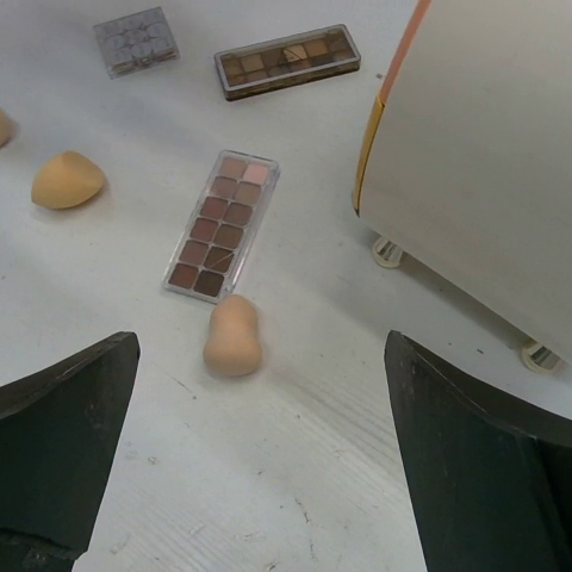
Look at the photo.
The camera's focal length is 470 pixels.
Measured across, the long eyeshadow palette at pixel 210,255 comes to 53mm.
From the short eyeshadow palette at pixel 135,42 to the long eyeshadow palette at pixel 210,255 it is 245mm.
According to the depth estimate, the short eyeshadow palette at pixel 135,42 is 445mm from the camera.
